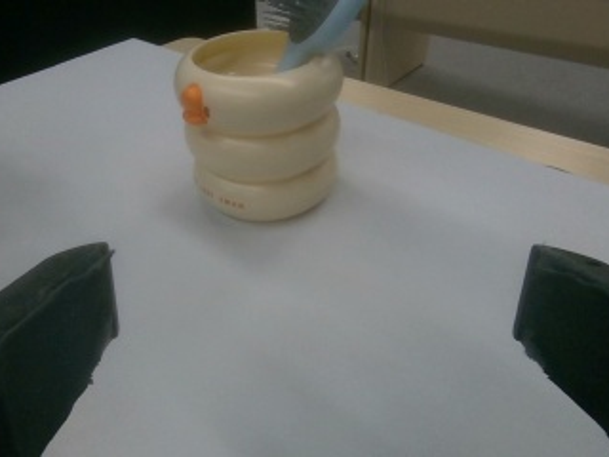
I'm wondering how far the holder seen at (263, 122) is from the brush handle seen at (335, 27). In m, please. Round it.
approximately 0.06 meters

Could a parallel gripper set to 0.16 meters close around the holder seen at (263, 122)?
yes

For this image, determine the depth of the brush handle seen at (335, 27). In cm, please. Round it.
approximately 22 centimeters

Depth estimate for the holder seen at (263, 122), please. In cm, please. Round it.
approximately 23 centimeters

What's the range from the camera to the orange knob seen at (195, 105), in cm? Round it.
approximately 23 centimeters

